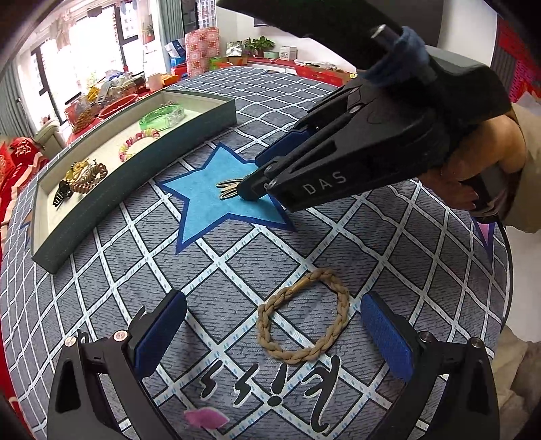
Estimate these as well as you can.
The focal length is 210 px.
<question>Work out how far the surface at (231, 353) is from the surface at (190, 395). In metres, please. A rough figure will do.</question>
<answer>0.04 meters</answer>
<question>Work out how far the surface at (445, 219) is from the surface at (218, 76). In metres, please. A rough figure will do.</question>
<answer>0.56 meters</answer>
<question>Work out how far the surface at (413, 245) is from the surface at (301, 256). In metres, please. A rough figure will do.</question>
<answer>0.09 meters</answer>
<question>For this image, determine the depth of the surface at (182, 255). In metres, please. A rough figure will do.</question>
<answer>0.14 meters</answer>
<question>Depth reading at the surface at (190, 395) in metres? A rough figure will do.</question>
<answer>0.08 meters</answer>
